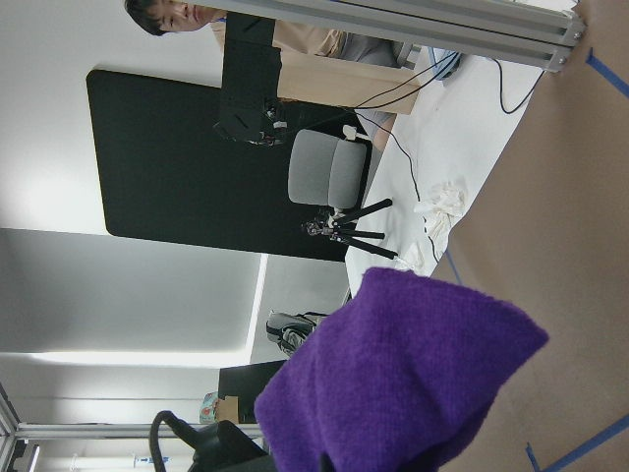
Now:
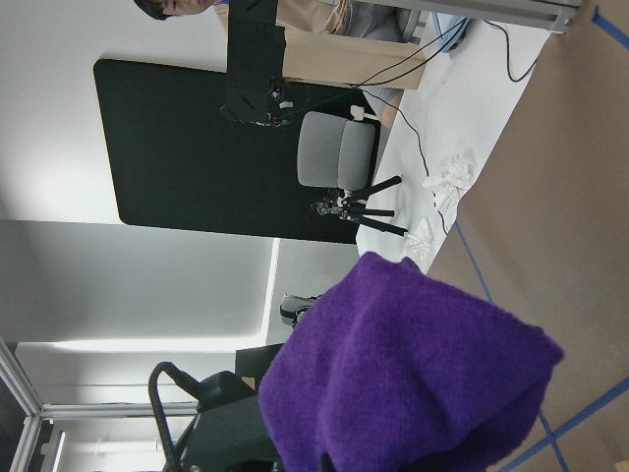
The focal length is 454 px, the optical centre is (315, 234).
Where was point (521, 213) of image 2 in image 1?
[512, 247]
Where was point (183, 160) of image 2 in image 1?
[173, 173]
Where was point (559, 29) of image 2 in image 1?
[554, 67]
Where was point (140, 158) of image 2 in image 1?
[129, 170]
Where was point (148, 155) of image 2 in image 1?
[138, 167]
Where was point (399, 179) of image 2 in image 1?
[390, 202]
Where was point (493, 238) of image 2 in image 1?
[484, 269]
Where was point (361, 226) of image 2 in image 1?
[350, 247]
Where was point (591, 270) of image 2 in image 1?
[582, 309]
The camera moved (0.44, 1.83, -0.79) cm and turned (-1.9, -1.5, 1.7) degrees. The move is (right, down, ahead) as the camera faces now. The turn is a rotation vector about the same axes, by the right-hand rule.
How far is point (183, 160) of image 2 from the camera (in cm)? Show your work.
Same point in image 1: (173, 173)
Lens distortion: small
Without the rotation = (173, 173) rotated by (1.9, 1.5, -1.7) degrees = (183, 162)
Disparity in y = 162 - 160 = 2 px, too small to triangulate
Estimated depth ~ 296.7 cm
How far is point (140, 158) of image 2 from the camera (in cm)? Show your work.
Same point in image 1: (129, 170)
Lens distortion: small
Without the rotation = (129, 170) rotated by (1.9, 1.5, -1.7) degrees = (140, 161)
Disparity in y = 161 - 158 = 3 px, too small to triangulate
Estimated depth ~ 296.5 cm
